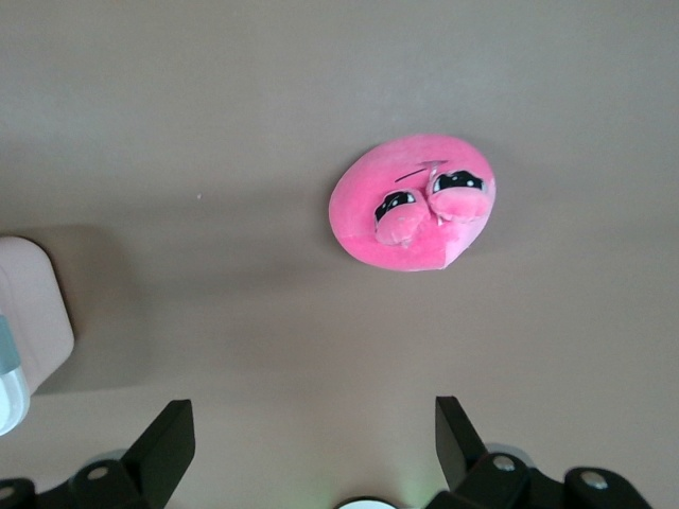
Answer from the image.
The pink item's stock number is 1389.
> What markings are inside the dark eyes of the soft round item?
Small white spots
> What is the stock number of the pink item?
1389
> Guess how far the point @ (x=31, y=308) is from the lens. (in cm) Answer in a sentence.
The estimated depth of the point @ (x=31, y=308) from the camera is 50.8 cm.
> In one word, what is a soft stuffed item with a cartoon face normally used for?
Play
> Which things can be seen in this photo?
A pink plush with a face, a pale rounded object with a blue-grey part, and black gripper parts on a plain grey surface.
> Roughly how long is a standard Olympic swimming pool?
50 metres
